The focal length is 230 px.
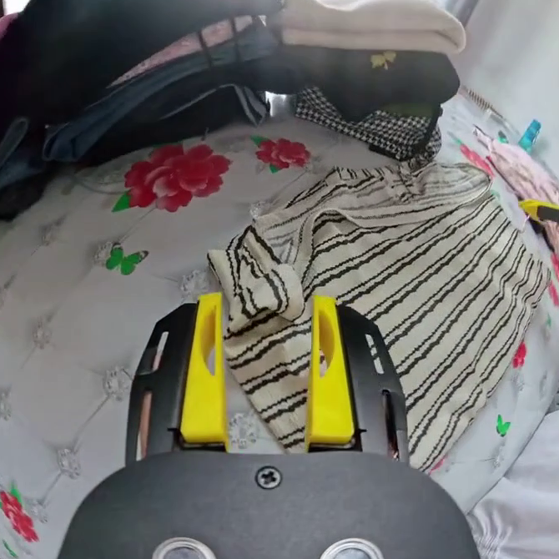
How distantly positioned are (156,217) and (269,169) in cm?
15.8

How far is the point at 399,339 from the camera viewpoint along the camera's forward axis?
20.7 cm

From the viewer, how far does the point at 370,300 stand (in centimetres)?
22.4

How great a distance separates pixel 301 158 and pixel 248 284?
0.723ft

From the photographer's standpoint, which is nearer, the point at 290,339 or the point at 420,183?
the point at 290,339

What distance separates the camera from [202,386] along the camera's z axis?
0.070 metres

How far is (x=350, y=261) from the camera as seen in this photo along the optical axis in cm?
24.0

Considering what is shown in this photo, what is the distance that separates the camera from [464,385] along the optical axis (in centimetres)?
20.1

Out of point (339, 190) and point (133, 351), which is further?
point (339, 190)

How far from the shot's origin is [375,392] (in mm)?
70

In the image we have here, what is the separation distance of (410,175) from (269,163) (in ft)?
0.770

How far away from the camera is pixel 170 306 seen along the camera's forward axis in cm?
20.8

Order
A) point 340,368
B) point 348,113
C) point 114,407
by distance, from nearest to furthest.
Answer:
point 340,368
point 114,407
point 348,113

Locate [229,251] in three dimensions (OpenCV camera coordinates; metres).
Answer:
(-0.046, -0.026, 0.214)

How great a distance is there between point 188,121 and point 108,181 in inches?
5.71

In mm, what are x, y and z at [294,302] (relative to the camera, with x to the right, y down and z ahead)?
(12, 19, 196)

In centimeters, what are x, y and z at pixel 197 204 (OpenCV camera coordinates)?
(-9.6, -8.9, 25.9)

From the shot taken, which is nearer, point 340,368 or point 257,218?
point 340,368

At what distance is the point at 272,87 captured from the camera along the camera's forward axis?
289 millimetres

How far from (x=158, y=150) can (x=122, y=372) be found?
304 mm

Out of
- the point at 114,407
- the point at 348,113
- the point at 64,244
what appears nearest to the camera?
the point at 114,407

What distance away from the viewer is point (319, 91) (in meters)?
0.298

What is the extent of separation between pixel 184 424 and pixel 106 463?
7.68 inches
